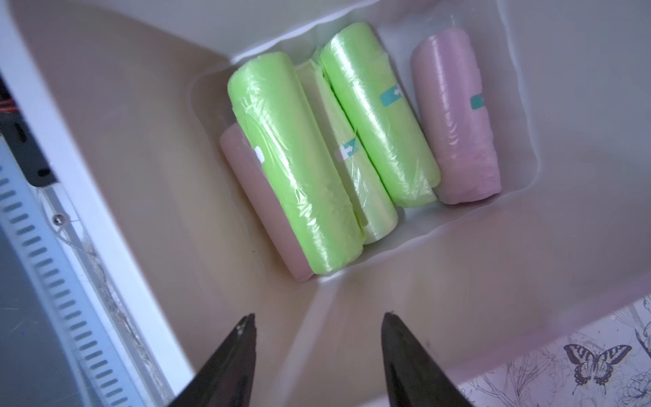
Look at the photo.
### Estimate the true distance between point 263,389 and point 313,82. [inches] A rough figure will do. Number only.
7

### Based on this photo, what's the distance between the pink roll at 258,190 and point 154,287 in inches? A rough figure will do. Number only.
4

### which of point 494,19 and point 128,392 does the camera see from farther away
point 128,392

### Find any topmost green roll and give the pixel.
296,169

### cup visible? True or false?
false

